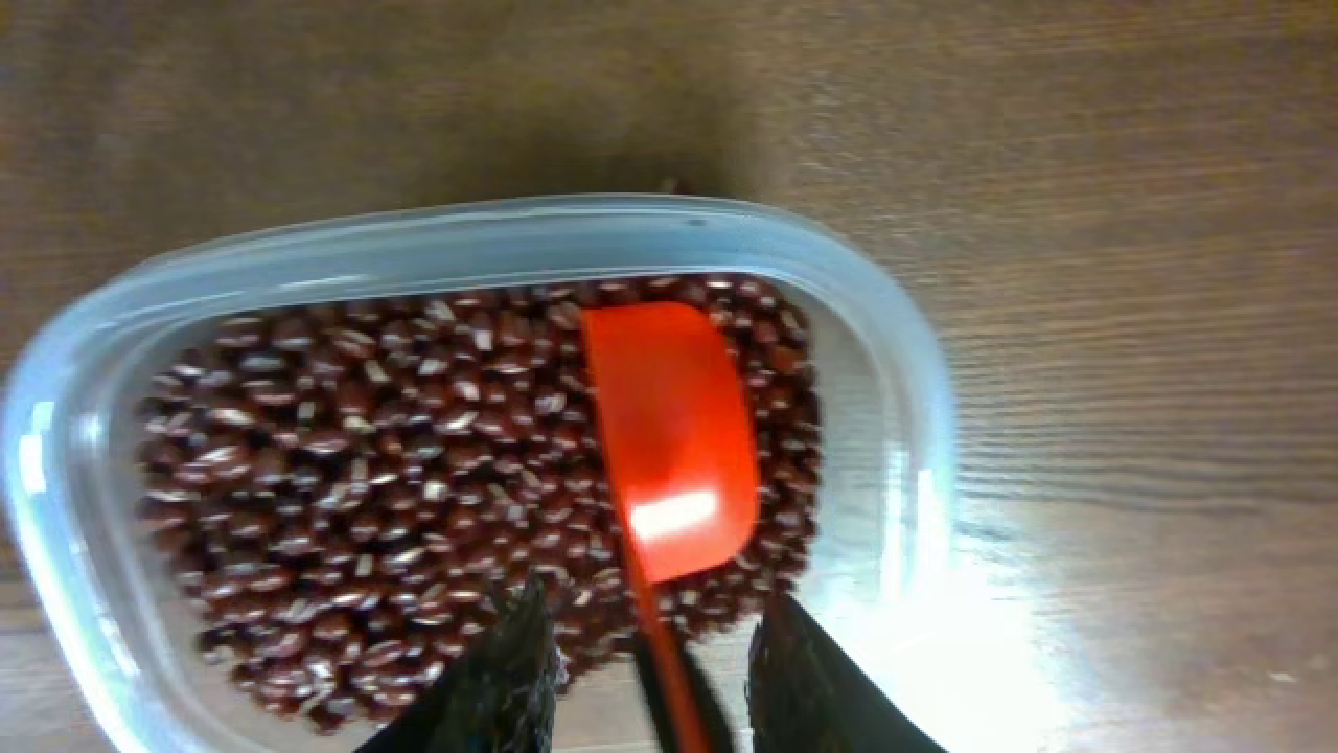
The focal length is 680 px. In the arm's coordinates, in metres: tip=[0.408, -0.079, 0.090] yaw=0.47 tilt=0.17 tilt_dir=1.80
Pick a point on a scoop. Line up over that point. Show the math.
Scoop: at (676, 427)
Where the gripper would land: (655, 495)
Error right in the image ≈ 0.004 m
Error up in the image ≈ 0.014 m
Image right, in the arm's axes = (cos(yaw), sin(yaw)) = (cos(0.47), sin(0.47)) = (0.892, 0.453)
Image up, in the arm's axes = (-sin(yaw), cos(yaw)) = (-0.453, 0.892)
Move = error right · image right + error up · image up = 0.004 · (0.892, 0.453) + 0.014 · (-0.453, 0.892) = (-0.003, 0.014) m
New position = tip + move = (0.408, -0.079) + (-0.003, 0.014) = (0.405, -0.065) m
Distance to move = √((-0.003)² + 0.014²) = 0.014 m
Lined up already (within 0.02 m)? 0.014 < 0.02, so yes
